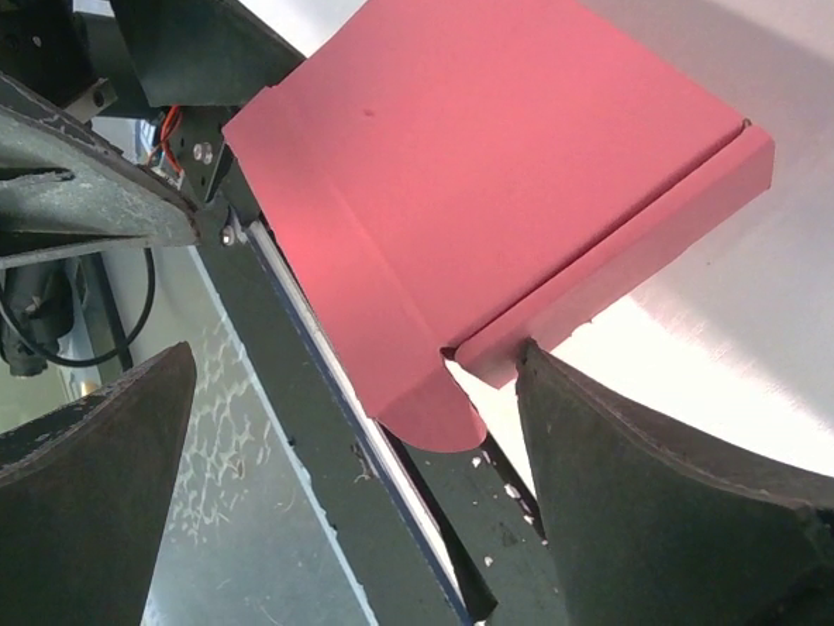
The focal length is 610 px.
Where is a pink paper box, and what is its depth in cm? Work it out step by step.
Position in the image: (489, 161)
Opposite edges: (317, 314), (628, 38)
Span in pixels = √((628 − 317)² + (314 − 38)²) = 416 px
Physical span ≈ 10.1 cm
Depth = focal length × physical span / span in pixels = 610 × 10.1 / 416 = 14.8 cm
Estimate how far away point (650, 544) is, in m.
0.081
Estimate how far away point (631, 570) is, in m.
0.086
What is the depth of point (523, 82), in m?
0.152
